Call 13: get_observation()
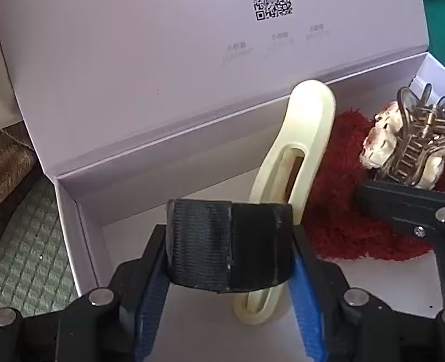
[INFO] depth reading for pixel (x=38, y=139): 13.4 cm
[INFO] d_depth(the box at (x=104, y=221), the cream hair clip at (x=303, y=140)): 4.2 cm
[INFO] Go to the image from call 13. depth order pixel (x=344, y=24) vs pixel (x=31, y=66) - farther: pixel (x=344, y=24)
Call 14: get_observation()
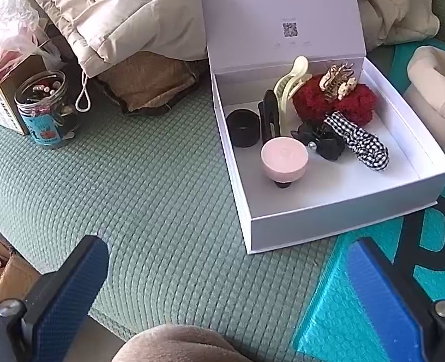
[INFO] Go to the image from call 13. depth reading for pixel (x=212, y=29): 14.1 cm
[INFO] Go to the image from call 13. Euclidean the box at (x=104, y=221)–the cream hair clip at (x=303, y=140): 12.3 cm
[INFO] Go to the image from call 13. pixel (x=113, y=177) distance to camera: 16.0 cm
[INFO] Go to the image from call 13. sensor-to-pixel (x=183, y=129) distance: 15.5 cm
